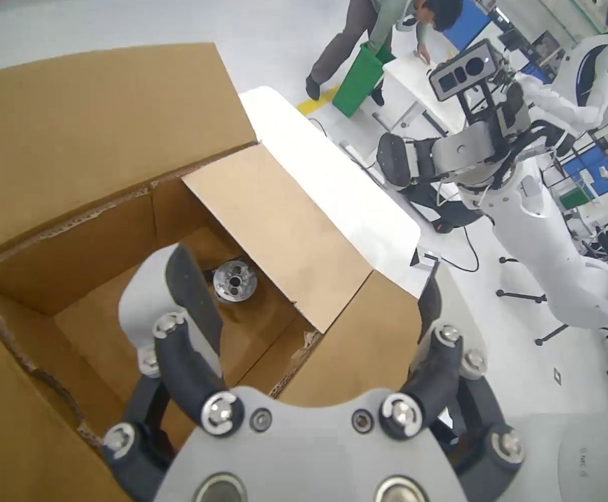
the point at (202, 317) depth estimate - 9.5 centimeters
the white table seen at (346, 196) depth estimate - 60.7 centimeters
the open cardboard box seen at (109, 135) depth estimate - 21.2 centimeters
the point at (162, 75) depth estimate - 24.1 centimeters
the point at (183, 25) depth estimate - 161.7 centimeters
the point at (516, 333) depth estimate - 174.1 centimeters
distance from camera to the point at (252, 174) - 29.8 centimeters
estimated 3D distance, the point at (252, 174) to the white table seen at (346, 196) - 35.6 centimeters
